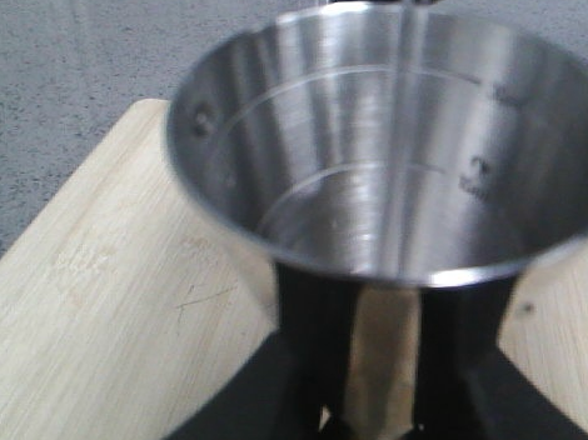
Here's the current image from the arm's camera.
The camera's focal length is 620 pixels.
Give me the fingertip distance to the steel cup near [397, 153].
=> 4.6 centimetres
